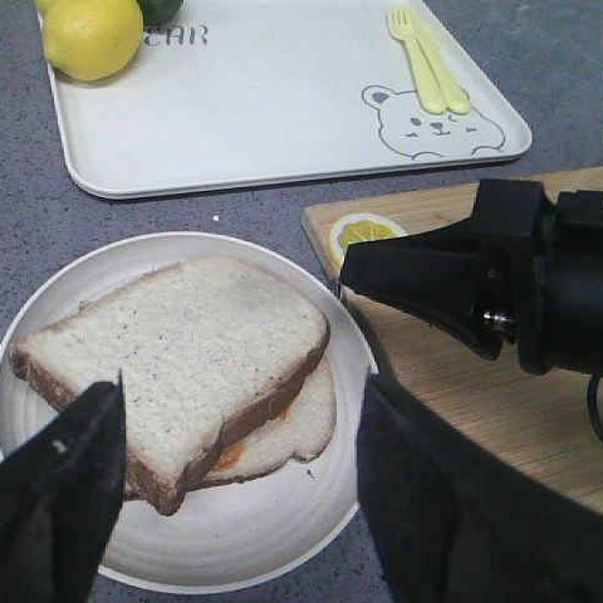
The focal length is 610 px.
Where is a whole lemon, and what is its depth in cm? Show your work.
Location: (91, 35)
Endpoints: (43, 41), (141, 41)
Span in pixels = 141 - 43 = 98 px
Real span ≈ 7.3 cm
Distance = focal length * real span / span in pixels = 610 * 7.3 / 98 = 45.4 cm
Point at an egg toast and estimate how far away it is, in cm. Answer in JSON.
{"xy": [304, 429], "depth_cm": 31.6}
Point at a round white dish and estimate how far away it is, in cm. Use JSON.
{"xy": [215, 569], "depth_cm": 27.5}
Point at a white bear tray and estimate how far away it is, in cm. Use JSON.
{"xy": [251, 126], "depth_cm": 48.1}
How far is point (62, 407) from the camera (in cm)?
28.3
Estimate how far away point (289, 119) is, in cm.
49.3
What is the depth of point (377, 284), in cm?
27.5
